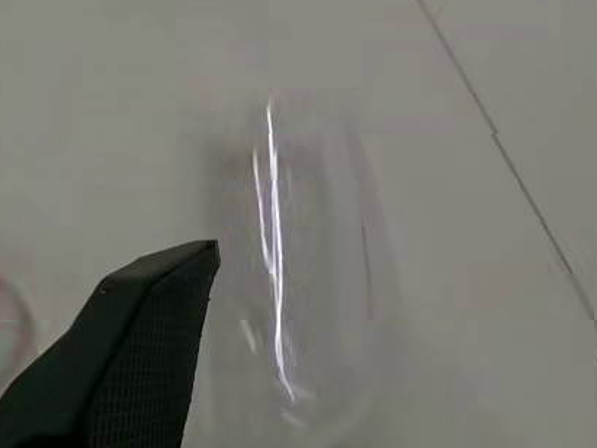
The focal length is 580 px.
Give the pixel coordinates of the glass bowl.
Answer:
[288, 319]

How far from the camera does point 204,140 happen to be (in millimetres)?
221

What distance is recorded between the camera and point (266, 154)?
0.23 m

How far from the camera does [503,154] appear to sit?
292mm

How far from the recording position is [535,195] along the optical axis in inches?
11.54

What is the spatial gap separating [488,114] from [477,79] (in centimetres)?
2.1

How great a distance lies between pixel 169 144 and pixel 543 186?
0.20 meters

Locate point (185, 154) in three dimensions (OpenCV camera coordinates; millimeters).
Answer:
(-42, -26, 216)

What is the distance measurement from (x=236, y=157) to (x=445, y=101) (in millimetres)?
122

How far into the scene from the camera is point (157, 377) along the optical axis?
76mm

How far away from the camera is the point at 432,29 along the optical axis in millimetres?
294

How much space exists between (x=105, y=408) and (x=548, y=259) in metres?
0.27

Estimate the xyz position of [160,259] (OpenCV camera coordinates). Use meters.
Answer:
(-0.021, 0.005, 0.090)

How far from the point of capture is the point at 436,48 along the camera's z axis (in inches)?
11.51

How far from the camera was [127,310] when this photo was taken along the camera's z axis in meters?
0.07
